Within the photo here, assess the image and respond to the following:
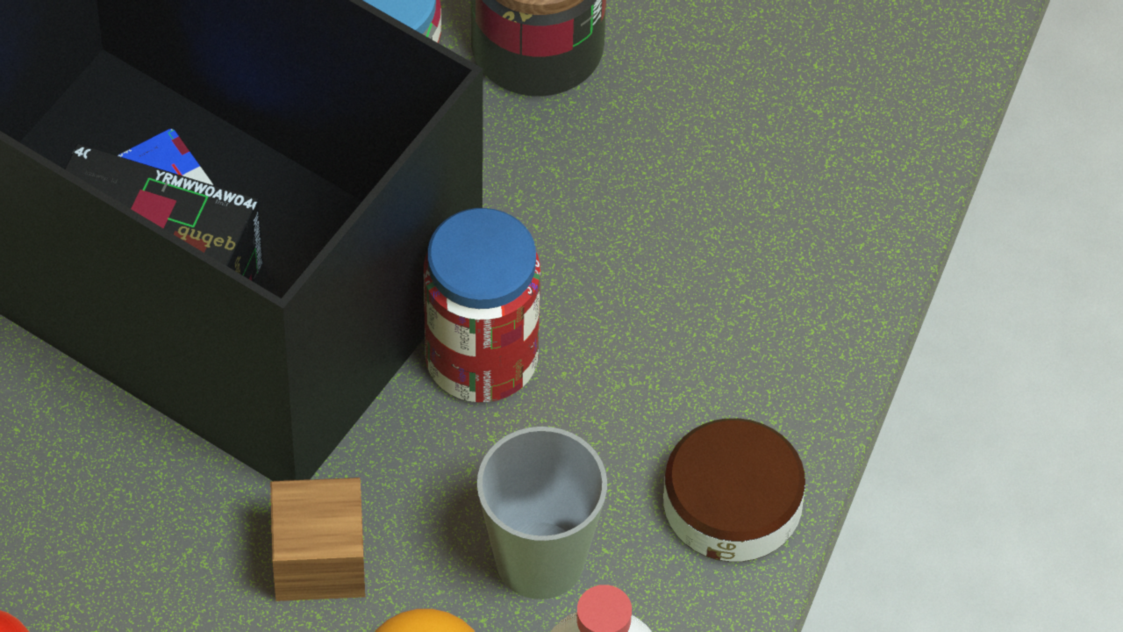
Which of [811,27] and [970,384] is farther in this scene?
[970,384]

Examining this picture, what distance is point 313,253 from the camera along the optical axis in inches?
107.65

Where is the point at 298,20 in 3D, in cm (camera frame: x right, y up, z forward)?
(-15.9, 17.9, 262.6)

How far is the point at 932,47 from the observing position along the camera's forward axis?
2828 mm

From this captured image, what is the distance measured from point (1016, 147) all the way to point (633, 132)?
848 mm

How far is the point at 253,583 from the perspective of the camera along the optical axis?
2.616 metres

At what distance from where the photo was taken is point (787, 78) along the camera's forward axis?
2.813 meters

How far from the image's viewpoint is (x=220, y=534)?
263.3 centimetres

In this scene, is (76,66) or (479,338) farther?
(76,66)

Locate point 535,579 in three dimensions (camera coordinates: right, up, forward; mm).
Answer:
(-15, -157, 2584)

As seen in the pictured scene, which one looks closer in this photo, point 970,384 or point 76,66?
point 76,66

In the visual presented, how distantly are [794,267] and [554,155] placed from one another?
0.567 feet

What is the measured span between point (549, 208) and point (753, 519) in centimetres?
27.4

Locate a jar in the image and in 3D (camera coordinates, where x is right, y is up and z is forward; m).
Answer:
(482, 305), at (-0.047, 0.007, 2.584)

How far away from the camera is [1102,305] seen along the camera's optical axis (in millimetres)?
3494

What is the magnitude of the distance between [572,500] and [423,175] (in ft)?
0.719

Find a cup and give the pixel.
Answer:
[541, 508]

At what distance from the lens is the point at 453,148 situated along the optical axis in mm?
2573

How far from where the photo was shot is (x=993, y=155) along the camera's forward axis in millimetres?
3567
